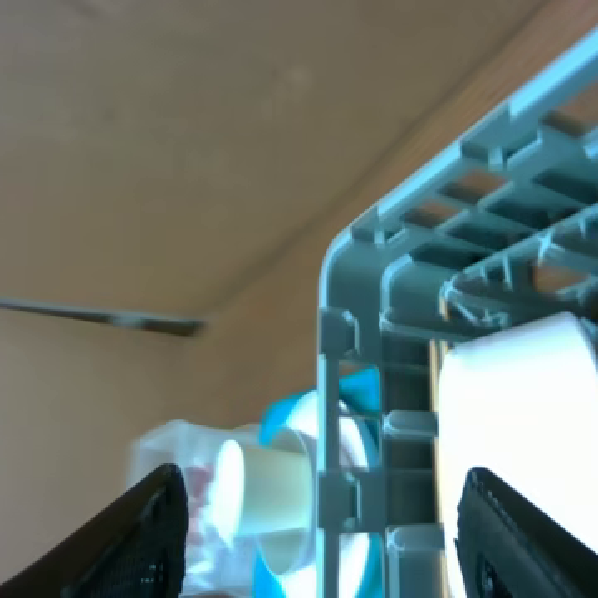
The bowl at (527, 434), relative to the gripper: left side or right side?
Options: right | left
right
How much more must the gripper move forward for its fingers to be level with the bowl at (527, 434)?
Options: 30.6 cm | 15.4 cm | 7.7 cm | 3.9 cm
7.7 cm
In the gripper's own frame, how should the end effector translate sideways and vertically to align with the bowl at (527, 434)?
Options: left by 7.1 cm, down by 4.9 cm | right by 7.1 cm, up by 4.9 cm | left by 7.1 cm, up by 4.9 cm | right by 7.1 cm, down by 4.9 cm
right by 7.1 cm, down by 4.9 cm
